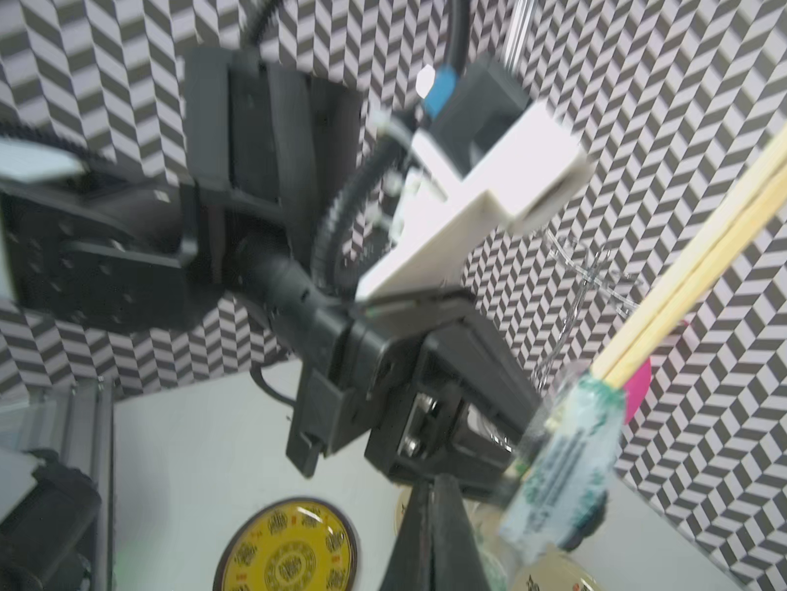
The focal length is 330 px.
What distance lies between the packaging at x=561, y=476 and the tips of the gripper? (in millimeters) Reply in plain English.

Looks like 43 mm.

